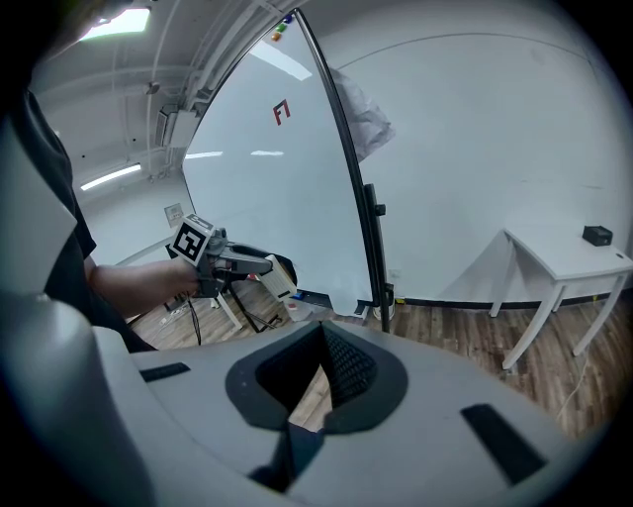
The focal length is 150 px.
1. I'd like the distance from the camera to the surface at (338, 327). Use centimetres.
Depth: 9.6 centimeters.
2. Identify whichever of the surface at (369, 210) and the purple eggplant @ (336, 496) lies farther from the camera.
I don't see any purple eggplant in this image.
